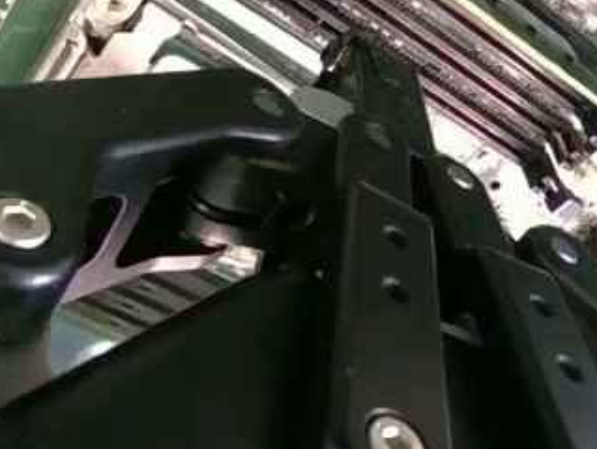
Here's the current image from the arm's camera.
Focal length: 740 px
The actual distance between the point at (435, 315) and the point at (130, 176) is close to 4.2cm.
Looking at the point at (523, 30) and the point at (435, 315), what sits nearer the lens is the point at (435, 315).
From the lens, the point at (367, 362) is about 7.4cm away.
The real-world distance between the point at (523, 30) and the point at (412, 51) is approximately 3.7cm.
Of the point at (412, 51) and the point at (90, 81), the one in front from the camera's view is the point at (90, 81).
